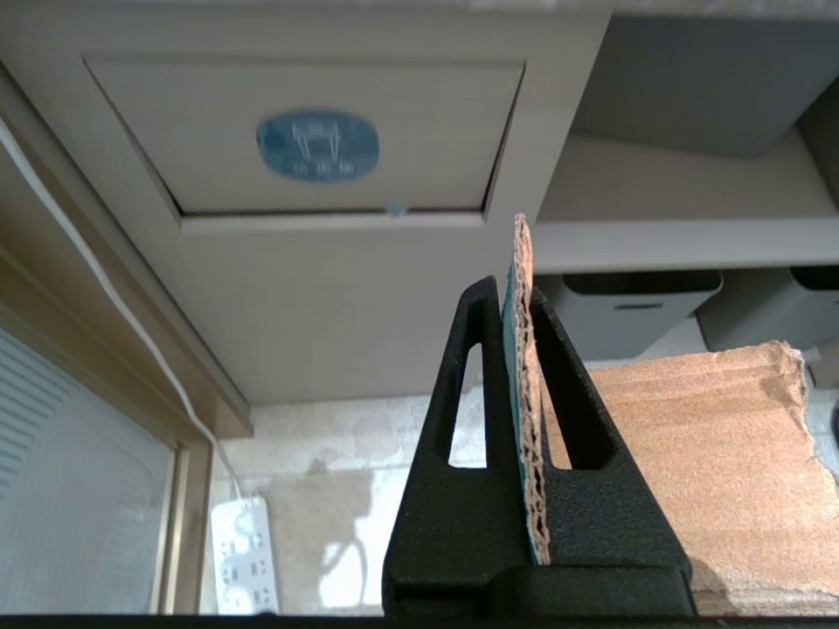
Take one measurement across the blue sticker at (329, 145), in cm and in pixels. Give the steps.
Actual span ~ 9.9 cm
Opposite edges: (258, 145), (378, 145)
Span in pixels = 378 - 258 = 120 px
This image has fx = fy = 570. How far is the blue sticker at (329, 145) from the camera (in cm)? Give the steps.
Distance from the camera = focal length * actual span / span in pixels = 570 * 9.9 / 120 = 47.0 cm
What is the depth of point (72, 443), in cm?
58.9
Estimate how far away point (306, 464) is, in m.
1.02
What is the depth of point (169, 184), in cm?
49.9
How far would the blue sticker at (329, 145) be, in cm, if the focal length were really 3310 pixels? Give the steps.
Distance from the camera = focal length * actual span / span in pixels = 3310 * 9.9 / 120 = 273.1 cm
